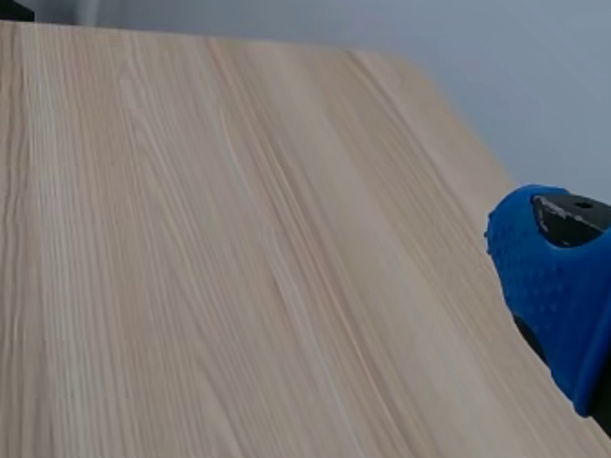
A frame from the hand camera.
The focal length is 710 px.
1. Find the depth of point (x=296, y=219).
The camera is 49.4 cm from point (x=296, y=219).
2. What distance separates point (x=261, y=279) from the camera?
About 44.1 cm.
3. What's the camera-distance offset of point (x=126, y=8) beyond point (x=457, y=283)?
About 73.6 cm further away.
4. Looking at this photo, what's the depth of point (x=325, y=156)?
It's about 56.5 cm away.
